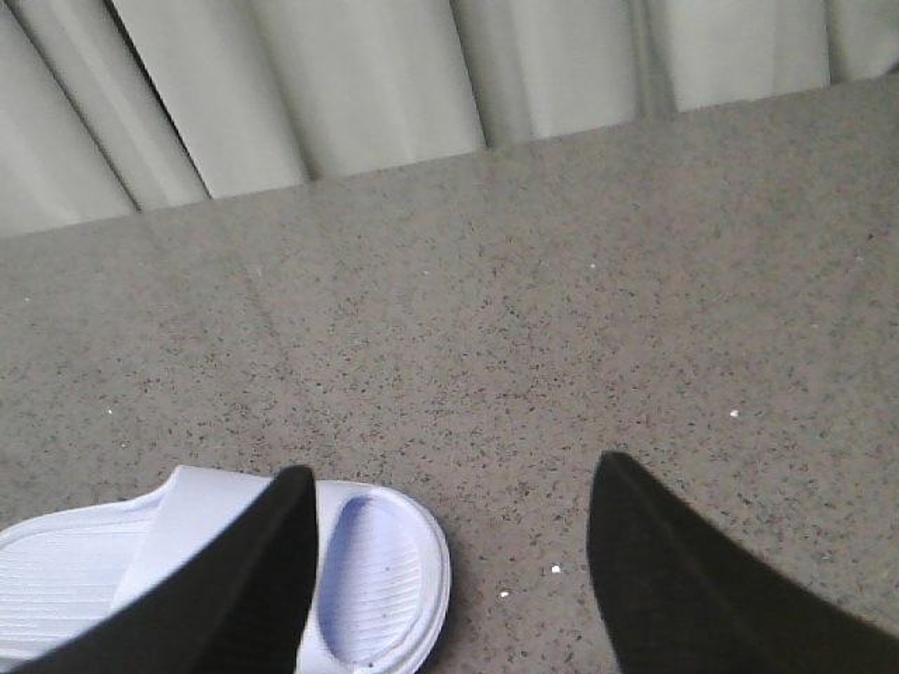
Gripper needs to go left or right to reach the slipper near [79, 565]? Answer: left
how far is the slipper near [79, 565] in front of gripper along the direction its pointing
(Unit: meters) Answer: approximately 0.173 m
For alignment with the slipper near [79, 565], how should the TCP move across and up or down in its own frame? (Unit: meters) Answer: 0.177 m left, 0.153 m down
